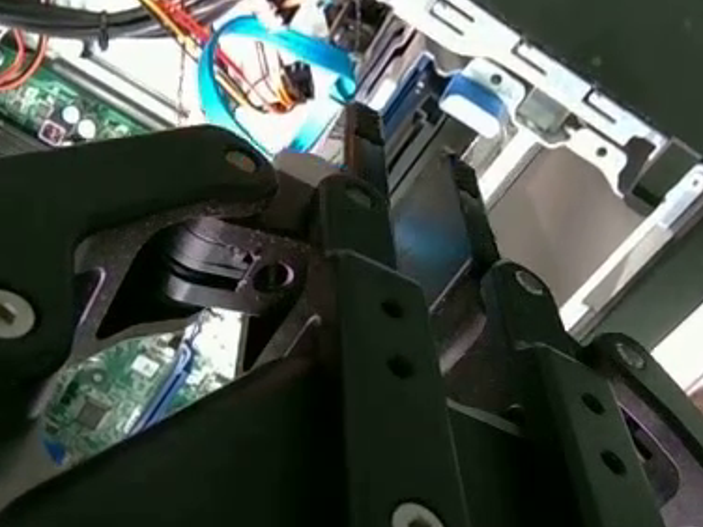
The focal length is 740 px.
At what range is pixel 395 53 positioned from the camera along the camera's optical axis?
0.774ft

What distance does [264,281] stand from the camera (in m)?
0.113

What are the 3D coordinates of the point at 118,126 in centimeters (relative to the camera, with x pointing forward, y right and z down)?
(35.7, -11.3, -6.7)

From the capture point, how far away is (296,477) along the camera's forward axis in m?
0.075

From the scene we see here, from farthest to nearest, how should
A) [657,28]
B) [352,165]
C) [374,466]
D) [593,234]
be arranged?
[593,234], [657,28], [352,165], [374,466]

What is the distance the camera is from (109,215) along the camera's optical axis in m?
0.087

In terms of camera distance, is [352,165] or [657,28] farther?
[657,28]

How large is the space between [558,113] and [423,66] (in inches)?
1.56

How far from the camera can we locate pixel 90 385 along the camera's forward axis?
44.1cm

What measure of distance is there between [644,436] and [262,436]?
0.214 feet

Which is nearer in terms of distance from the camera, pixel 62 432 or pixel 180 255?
pixel 180 255

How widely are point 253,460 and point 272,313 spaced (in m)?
0.043

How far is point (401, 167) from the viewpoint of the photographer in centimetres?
21.2

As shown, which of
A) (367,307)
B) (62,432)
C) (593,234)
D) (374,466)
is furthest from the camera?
(62,432)

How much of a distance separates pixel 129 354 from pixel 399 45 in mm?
270

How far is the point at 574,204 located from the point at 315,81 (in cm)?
12.4

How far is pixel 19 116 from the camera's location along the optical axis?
0.356 m

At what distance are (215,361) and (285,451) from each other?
14.14 inches

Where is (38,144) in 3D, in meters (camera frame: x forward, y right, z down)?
(0.356, -0.152, -0.058)

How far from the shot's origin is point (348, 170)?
13.3 cm

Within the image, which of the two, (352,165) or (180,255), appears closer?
(180,255)

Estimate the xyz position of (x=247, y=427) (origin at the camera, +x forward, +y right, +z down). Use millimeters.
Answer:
(77, -11, 17)

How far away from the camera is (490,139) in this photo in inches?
8.22
